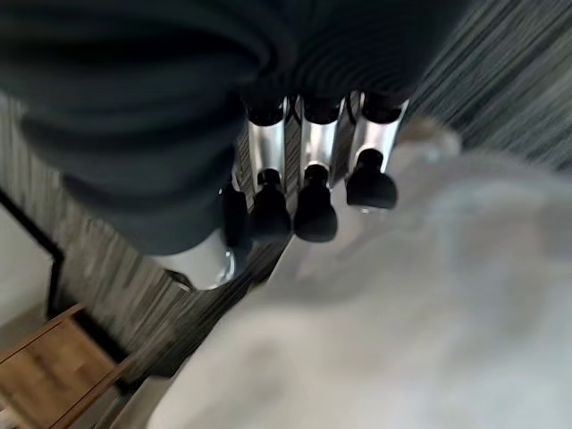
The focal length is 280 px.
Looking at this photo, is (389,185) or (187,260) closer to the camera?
(187,260)

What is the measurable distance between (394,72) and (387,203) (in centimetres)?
5.7

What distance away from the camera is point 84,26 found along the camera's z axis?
4.1cm

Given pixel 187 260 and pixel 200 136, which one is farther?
pixel 187 260

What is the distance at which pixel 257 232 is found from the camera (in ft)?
0.39

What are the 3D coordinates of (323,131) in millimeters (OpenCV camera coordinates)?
(24, -46, 132)

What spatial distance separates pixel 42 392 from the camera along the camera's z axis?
3.652 ft

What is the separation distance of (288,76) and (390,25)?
0.092 ft

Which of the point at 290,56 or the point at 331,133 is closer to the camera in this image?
the point at 290,56

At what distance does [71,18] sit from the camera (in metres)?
0.04

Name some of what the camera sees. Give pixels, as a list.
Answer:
- duvet (430, 313)

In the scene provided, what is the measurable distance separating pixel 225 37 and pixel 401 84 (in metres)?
0.07

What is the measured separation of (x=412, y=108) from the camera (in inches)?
18.24

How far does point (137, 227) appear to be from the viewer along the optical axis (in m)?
0.07

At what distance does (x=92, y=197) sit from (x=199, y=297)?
0.93m

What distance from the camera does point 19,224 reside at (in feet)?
3.88

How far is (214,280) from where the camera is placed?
0.355 ft

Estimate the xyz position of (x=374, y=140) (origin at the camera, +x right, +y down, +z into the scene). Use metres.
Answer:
(0.048, -0.041, 0.131)
